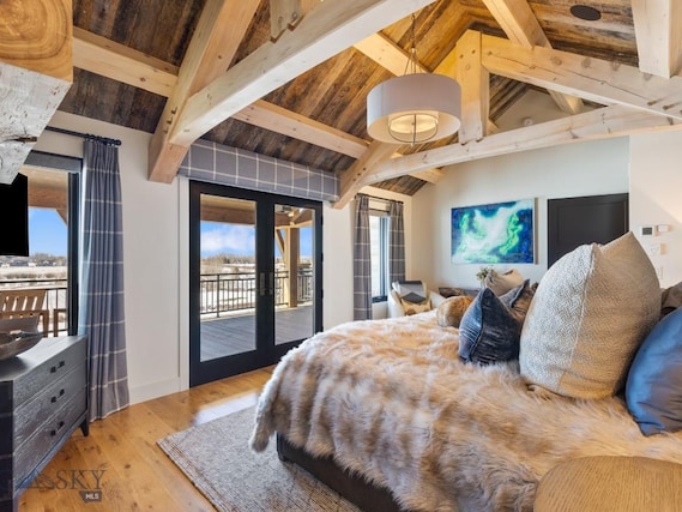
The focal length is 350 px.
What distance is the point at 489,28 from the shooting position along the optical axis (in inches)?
131

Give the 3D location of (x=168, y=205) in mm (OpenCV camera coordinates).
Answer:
(-1603, -467, 3227)

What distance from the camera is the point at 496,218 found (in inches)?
208

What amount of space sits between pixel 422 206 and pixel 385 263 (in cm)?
128

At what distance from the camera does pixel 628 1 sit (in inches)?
87.4

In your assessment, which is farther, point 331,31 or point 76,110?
point 76,110

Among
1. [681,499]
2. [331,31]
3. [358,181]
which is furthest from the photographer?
[358,181]

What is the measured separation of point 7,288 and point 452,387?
426 cm

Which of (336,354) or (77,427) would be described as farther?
(77,427)

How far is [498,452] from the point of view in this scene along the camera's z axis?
3.81ft

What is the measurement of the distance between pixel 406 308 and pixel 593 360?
13.3 ft

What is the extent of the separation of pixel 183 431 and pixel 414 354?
5.84ft

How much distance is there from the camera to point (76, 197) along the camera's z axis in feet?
9.16

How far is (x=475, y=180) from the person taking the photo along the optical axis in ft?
18.4

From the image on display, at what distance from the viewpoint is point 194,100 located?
248 centimetres

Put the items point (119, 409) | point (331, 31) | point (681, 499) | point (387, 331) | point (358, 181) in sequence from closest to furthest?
point (681, 499) → point (331, 31) → point (387, 331) → point (119, 409) → point (358, 181)

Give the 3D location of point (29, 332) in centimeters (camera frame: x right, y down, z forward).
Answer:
(-186, 46, 208)

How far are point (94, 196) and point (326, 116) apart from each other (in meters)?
2.36

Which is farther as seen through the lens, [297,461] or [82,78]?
[82,78]

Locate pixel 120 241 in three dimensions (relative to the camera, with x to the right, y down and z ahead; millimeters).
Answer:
(-1782, -115, 2810)

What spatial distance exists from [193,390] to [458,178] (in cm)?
495

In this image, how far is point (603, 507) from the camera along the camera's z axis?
2.29 ft

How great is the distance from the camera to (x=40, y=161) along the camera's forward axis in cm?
254
